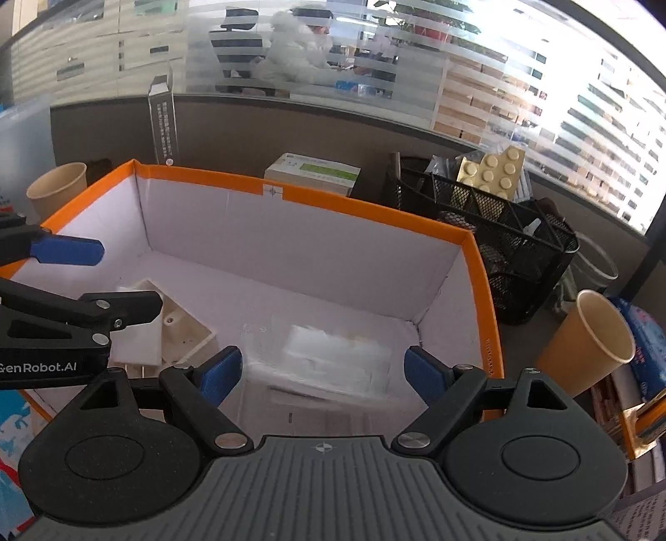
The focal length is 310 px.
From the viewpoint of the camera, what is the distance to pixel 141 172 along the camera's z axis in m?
0.223

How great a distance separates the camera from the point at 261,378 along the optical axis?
0.203m

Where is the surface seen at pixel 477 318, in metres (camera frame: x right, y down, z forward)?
(0.084, 0.023, 0.152)

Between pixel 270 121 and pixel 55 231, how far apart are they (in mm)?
252

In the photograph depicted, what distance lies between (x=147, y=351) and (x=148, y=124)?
0.336 metres

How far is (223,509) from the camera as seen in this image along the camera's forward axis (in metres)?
0.035

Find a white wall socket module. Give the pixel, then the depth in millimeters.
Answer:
(329, 358), 225 millimeters

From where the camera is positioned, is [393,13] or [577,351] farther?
[393,13]

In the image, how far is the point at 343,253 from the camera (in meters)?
0.227

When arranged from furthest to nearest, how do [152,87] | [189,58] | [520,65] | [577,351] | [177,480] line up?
1. [189,58]
2. [152,87]
3. [520,65]
4. [577,351]
5. [177,480]

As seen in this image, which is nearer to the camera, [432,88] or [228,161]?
[432,88]

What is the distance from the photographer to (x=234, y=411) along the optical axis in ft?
0.612

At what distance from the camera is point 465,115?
0.869 feet

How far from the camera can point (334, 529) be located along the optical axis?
0.107ft

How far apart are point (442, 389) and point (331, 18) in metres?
0.330

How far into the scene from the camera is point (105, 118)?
353 millimetres

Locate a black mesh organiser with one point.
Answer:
[491, 233]

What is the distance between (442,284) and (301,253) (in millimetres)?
111

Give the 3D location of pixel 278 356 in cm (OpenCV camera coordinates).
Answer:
(-3.1, 5.8, 22.1)
